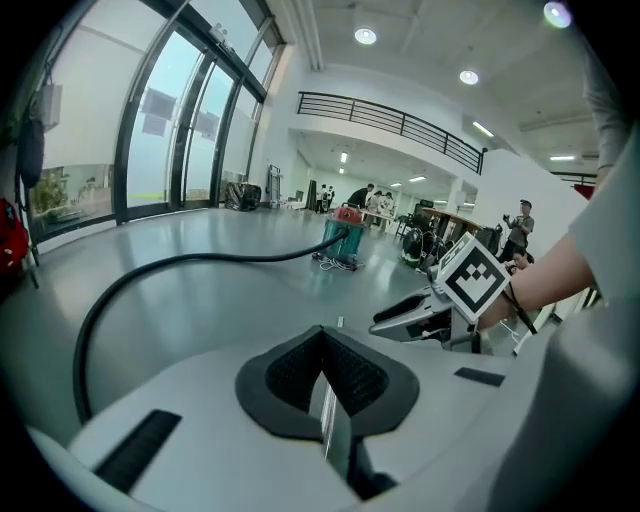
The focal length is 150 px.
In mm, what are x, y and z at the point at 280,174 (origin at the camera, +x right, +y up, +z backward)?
(-1169, 2317, -4104)

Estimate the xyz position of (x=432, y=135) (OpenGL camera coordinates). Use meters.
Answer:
(3.565, 3.731, -3.401)

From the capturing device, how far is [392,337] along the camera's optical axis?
0.18 m

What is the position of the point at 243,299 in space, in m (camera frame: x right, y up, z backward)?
(-0.330, -0.202, -0.597)

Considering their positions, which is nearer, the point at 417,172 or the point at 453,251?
the point at 453,251

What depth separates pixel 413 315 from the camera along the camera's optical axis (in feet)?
0.55

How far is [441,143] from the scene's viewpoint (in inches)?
134.94

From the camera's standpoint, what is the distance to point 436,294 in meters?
0.17

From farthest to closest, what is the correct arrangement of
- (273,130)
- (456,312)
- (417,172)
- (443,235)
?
1. (417,172)
2. (273,130)
3. (443,235)
4. (456,312)

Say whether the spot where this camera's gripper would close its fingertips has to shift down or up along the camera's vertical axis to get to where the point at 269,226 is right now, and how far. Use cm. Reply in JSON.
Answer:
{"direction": "up", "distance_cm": 40.3}

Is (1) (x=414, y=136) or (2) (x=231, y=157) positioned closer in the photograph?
(2) (x=231, y=157)

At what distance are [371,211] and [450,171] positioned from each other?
2.97 m

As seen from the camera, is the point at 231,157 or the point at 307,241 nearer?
the point at 307,241

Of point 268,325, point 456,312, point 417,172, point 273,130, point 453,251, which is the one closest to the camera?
point 456,312

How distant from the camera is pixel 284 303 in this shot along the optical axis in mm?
640

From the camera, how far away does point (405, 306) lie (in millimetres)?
231

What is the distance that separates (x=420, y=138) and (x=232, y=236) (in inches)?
222.07

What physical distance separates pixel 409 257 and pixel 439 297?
1.60 metres

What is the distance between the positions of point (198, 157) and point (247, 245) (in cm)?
196.4

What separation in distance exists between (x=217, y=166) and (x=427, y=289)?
3.17 m

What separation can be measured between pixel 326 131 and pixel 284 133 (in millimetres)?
1203

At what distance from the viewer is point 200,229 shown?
125.1 centimetres

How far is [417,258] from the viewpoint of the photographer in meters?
1.46

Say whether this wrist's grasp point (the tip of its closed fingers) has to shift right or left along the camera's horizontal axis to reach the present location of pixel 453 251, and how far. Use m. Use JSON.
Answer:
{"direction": "right", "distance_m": 0.166}

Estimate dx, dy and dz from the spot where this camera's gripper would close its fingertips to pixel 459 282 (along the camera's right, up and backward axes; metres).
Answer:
(0.138, 0.022, -0.014)

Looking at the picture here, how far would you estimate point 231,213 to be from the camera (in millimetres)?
2237

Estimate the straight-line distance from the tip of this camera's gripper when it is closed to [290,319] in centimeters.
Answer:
51.1
